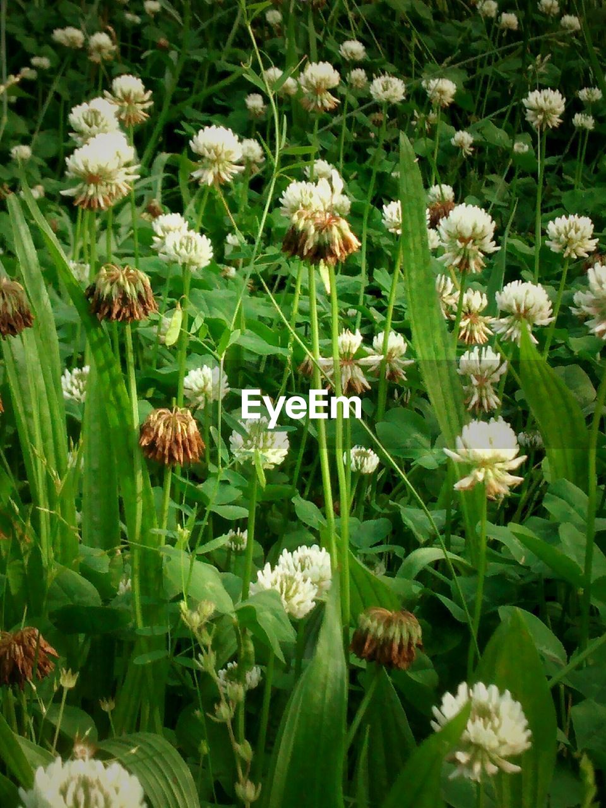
Query: Range to the green plant stalk at (338, 458)? In millimeters, please.
Result: It's 372 millimeters away.
Query: The brown wilted flower at (387, 637) is it farther from camera than the surface at (569, 411)?
Result: No.
Query: For this image, is the camera closer to the green leaf at (555, 416) or not, when compared with the clump of white flowers at (485, 730)?
Result: No.
Query: Distance, the green leaf at (555, 416) to the green plant stalk at (338, 458)? In millimeters, please.
Result: They're about 97 millimeters apart.
Query: What is the distance between the camera and the surface at (520, 597)? In millimeters, please.
Result: 407 millimeters, roughly.
Query: What's the camera depth reading for the surface at (139, 526)? In millimeters, please.
Result: It's roughly 382 millimeters from the lens.
